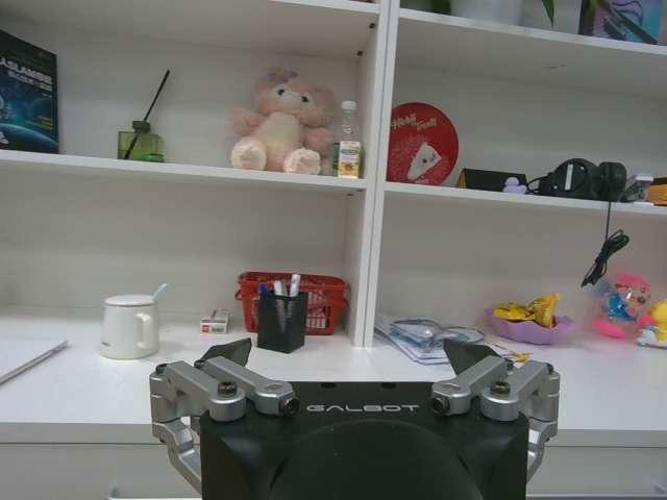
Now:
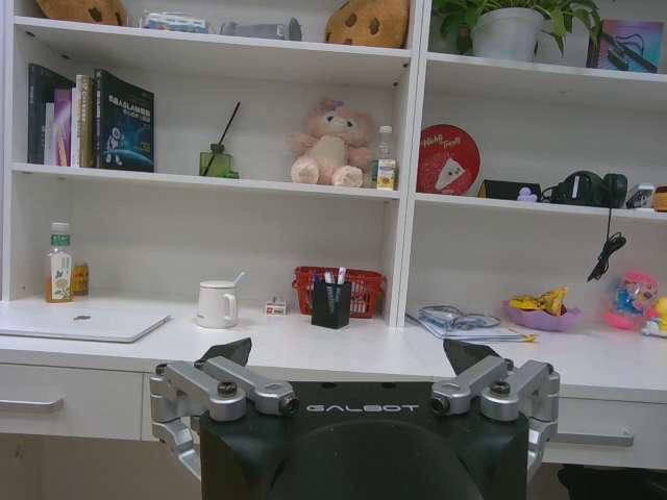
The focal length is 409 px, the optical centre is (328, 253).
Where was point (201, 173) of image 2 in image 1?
[120, 156]
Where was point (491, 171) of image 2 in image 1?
[470, 160]
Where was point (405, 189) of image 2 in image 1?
[373, 177]
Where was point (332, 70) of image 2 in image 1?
[283, 31]
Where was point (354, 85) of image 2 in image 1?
[311, 54]
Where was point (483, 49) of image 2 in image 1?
[463, 8]
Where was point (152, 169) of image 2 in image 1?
[56, 150]
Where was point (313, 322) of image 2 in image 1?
[259, 344]
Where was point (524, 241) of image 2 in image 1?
[507, 239]
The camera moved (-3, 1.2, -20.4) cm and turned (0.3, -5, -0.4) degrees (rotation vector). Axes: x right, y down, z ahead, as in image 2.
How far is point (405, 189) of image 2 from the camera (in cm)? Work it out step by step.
Same point in image 1: (373, 177)
Lens distortion: small
Corrected for the turn = (373, 177) rotated by (-0.3, 5, 0.4) degrees = (410, 179)
Parallax in y = 179 − 189 = -10 px
Pixels from centre = 179 − 253 = -74 px
Depth = (focal length × move down − pixels from centre × move ahead) ÷ parallax = (409 × 1.2 − (-74) × (-20.4)) ÷ (-10) = (490.8 − 1509.6) ÷ (-10) = -1018.8 ÷ (-10) = 101.9 cm
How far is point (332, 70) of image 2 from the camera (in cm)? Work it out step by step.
Same point in image 1: (283, 31)
Lens distortion: small
Corrected for the turn = (283, 31) rotated by (-0.3, 5, 0.4) degrees = (320, 35)
Parallax in y = 35 − 70 = -35 px
Pixels from centre = 35 − 253 = -218 px
Depth = (focal length × move down − pixels from centre × move ahead) ÷ parallax = (409 × 1.2 − (-218) × (-20.4)) ÷ (-35) = (490.8 − 4447.2) ÷ (-35) = -3956.4 ÷ (-35) = 113.0 cm
